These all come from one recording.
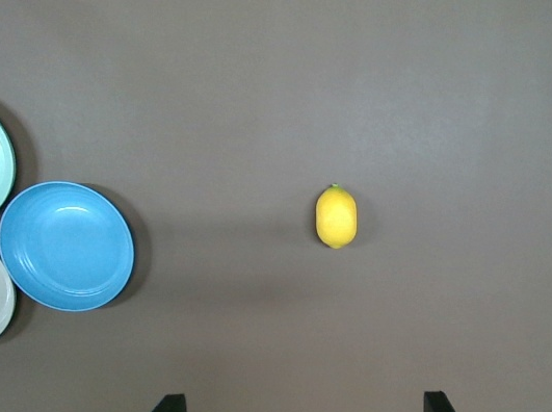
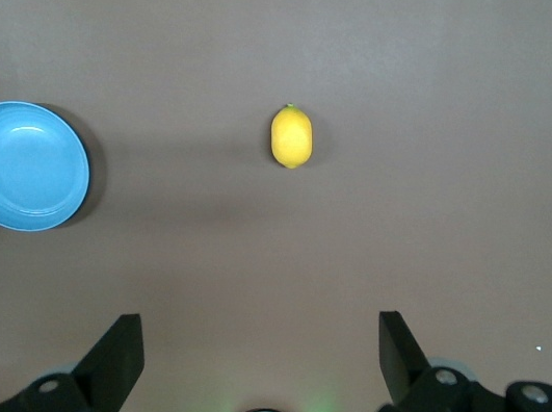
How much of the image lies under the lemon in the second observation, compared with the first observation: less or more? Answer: more
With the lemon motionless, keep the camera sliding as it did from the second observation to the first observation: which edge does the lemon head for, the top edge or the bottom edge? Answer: the bottom edge
